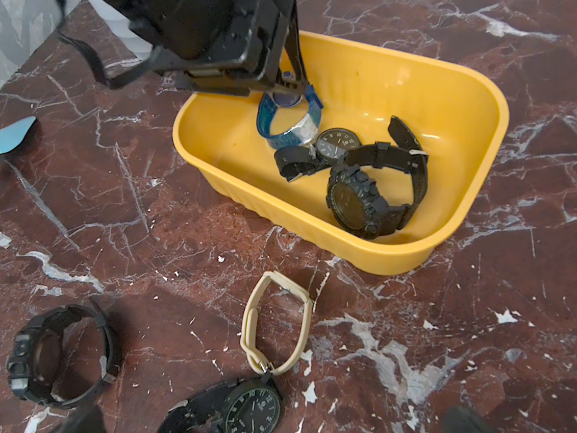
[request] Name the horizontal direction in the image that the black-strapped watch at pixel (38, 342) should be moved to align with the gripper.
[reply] right
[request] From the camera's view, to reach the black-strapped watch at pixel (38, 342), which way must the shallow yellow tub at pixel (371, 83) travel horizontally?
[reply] left
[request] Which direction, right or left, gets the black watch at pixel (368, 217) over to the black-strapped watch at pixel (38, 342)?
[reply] left
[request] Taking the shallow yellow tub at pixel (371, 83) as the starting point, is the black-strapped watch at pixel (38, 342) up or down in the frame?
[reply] down
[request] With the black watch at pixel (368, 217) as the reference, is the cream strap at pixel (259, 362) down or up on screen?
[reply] down
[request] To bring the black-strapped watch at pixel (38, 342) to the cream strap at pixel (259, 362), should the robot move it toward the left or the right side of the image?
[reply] right
